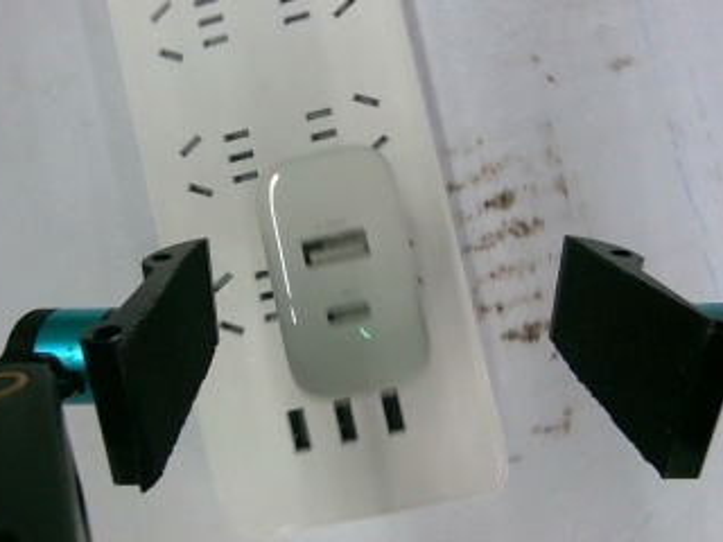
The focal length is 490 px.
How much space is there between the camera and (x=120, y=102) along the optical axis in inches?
6.82

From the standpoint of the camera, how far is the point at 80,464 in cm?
17.4

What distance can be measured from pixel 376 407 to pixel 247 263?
5.6cm

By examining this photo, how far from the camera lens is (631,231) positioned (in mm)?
168

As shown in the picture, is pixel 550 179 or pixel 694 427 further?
pixel 550 179

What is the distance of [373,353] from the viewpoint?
14.2 centimetres

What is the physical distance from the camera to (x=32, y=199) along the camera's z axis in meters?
0.175

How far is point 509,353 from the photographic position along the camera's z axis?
16.9cm

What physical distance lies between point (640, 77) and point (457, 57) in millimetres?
61

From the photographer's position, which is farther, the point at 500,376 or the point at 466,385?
the point at 500,376

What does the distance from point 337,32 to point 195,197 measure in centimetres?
6.4

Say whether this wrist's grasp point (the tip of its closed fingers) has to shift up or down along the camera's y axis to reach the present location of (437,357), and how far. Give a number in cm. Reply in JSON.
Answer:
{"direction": "down", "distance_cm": 1.8}

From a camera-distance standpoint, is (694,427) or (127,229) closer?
(694,427)

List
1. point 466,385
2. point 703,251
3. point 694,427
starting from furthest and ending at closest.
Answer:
point 703,251 → point 466,385 → point 694,427

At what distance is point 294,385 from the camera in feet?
0.470

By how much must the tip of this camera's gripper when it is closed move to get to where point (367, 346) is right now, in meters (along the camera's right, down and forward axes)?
(-0.001, 0.015, 0.029)

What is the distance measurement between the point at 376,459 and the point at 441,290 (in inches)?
2.06

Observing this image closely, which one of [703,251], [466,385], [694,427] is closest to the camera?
[694,427]

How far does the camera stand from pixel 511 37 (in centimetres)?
16.9

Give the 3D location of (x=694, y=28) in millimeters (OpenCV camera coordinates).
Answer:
(110, -80, 167)

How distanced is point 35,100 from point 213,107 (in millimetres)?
84

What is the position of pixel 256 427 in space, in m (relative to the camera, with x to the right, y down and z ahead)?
(-0.031, 0.046, 0.143)

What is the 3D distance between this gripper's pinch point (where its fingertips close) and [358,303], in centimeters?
3.0

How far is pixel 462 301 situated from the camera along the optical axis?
142 mm

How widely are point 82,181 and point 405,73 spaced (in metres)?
0.122

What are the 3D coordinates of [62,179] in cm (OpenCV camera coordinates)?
(-11.0, -3.4, 17.4)

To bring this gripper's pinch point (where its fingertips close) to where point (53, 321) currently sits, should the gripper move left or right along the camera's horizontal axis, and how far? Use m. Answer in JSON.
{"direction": "left", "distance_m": 0.053}
